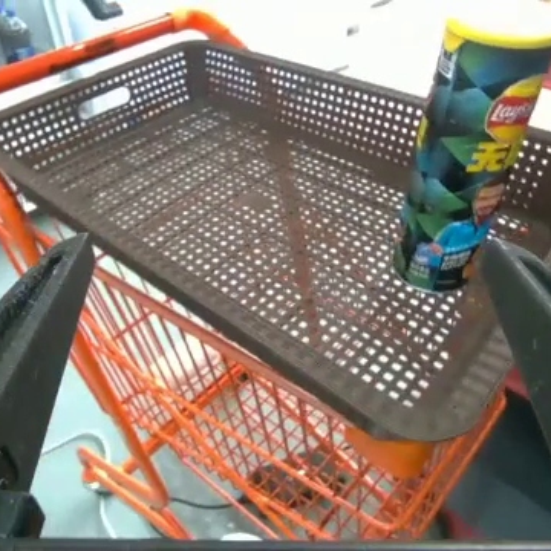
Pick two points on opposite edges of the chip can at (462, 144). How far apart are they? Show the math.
Physical size ~ 6.4 cm
Opposite edges: (419, 128), (511, 164)
Size in the image = sqrt((511 - 419)**2 + (164 - 128)**2) = 99 px
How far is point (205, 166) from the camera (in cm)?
56.4
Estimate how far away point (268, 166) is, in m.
0.561
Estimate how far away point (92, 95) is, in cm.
58.5
